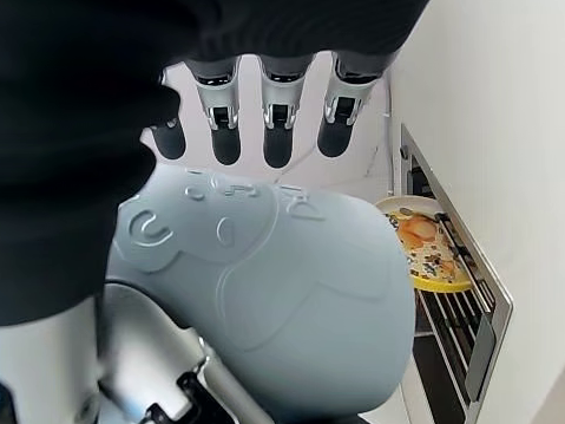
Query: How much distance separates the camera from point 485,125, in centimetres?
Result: 42.7 centimetres
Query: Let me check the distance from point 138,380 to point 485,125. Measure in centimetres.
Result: 44.0 centimetres
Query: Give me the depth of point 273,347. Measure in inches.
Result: 4.8 inches
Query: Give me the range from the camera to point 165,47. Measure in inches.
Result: 2.3 inches
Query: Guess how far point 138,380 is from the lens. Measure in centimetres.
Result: 9.9 centimetres
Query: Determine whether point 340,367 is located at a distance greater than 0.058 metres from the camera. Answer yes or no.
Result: yes
